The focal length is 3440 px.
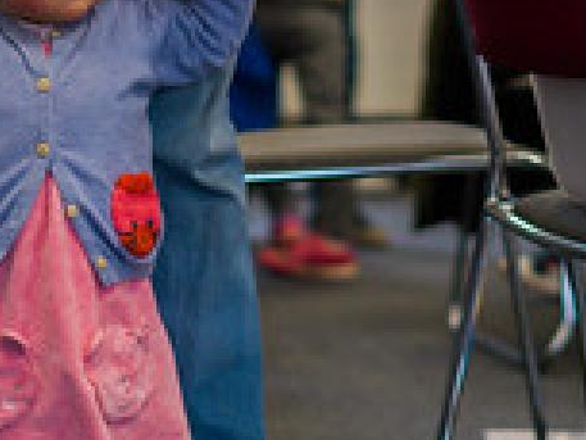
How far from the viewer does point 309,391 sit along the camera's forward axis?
5.24 meters

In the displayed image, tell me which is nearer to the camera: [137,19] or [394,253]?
[137,19]

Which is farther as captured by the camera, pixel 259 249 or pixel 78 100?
pixel 259 249

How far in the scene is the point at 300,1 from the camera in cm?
760

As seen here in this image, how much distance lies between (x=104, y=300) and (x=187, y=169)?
0.23m

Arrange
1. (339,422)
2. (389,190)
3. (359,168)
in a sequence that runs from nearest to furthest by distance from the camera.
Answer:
(359,168)
(339,422)
(389,190)

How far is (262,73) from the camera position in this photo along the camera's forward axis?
7410 mm

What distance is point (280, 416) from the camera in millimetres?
4892

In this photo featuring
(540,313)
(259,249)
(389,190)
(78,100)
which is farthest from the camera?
(389,190)

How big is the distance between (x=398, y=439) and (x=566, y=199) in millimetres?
1484

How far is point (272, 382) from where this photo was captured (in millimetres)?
5368

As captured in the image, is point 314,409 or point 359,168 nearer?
point 359,168

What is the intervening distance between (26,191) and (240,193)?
1.20ft

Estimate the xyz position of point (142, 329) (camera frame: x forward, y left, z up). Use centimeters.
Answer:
(271, 12, -9)

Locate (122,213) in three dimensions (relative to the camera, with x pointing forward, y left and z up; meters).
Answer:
(2.68, 0.13, 0.00)

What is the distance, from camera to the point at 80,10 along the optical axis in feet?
8.70

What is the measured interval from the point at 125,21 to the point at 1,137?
6.6 inches

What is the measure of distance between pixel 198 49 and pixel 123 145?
0.13m

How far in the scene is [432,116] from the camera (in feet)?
20.9

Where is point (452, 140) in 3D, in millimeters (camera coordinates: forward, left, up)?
(3655, -169, 84)

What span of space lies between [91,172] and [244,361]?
334mm

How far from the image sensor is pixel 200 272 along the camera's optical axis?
291 cm

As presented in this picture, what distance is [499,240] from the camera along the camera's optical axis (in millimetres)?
7647
